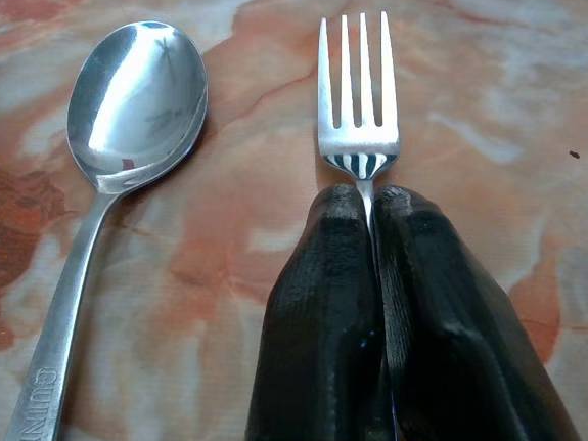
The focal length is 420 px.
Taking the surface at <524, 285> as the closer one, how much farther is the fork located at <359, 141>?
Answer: 0.8 in
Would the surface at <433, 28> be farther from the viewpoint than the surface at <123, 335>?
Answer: yes
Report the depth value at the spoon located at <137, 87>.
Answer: 5.6 in
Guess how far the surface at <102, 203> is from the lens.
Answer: 4.7 in
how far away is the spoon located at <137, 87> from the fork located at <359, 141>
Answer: 3.1 in
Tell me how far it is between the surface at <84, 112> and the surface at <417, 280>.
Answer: 4.9 in
